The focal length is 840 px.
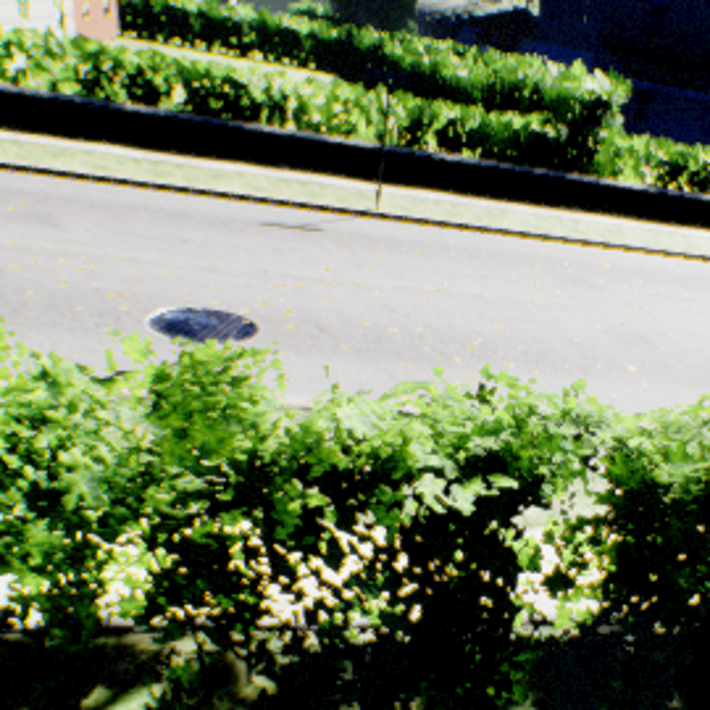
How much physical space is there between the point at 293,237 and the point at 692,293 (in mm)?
6857

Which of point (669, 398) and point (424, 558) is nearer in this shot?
point (424, 558)

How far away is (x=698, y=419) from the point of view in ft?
14.2

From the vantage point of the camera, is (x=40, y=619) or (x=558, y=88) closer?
(x=40, y=619)

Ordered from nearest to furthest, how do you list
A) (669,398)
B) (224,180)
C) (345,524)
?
(345,524), (669,398), (224,180)

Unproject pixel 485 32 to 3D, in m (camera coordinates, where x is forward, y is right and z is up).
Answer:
(71.62, 11.15, 25.76)

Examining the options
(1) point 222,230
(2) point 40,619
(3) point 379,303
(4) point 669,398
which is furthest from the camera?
(1) point 222,230

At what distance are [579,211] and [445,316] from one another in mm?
9936

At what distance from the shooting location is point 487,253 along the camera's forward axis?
588 inches

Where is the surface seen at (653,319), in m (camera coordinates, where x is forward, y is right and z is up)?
(12.37, 4.55, 0.54)

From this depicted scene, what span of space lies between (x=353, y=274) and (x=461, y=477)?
911cm

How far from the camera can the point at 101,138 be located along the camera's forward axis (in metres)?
19.0

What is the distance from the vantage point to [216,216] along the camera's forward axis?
14715 millimetres

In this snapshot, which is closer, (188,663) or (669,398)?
(188,663)

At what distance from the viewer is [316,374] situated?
891 cm

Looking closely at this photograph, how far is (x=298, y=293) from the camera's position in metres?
11.4

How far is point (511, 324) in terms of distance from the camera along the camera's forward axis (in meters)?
11.2

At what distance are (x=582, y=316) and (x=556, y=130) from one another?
375 inches

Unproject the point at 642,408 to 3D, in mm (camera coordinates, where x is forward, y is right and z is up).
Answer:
(8998, 3225, -602)

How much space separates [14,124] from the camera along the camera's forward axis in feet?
61.8

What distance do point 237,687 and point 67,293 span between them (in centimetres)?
668

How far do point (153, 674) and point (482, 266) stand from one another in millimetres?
10639

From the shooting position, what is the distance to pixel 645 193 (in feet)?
65.7
